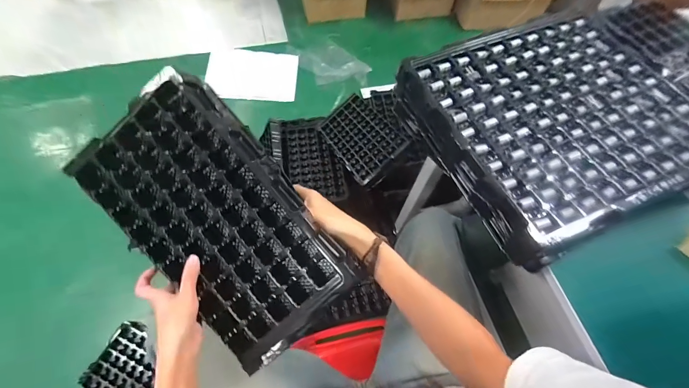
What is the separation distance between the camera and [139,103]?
38.6cm

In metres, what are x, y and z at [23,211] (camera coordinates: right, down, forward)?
(-1.446, 0.079, 1.367)

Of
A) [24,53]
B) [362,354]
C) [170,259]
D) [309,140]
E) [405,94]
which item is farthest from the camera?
[24,53]

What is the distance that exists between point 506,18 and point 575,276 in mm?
1582

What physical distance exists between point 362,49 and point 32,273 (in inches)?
73.40

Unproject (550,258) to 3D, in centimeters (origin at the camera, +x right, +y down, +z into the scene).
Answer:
(28.6, 9.0, 42.2)

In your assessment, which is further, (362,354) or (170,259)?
(362,354)

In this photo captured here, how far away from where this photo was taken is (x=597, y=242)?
0.63 metres

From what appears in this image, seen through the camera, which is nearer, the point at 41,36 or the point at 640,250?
the point at 640,250

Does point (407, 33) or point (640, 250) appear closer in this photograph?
point (640, 250)

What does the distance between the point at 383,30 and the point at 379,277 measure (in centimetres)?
157.0

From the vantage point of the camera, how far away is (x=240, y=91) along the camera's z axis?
4.935ft

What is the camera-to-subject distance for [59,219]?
4.813ft

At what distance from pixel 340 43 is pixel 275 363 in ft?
5.19

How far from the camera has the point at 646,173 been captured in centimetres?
42.8

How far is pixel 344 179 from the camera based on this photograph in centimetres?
108.9

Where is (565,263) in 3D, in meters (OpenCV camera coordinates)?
(0.519, 0.163, 0.714)

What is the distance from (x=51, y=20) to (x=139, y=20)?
37.2 centimetres

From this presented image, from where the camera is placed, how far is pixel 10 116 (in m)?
1.35

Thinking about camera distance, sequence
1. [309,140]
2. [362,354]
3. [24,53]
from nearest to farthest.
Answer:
[362,354] → [309,140] → [24,53]

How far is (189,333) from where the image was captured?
370 millimetres

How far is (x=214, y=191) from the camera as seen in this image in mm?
400

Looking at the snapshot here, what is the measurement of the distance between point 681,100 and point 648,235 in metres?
0.22
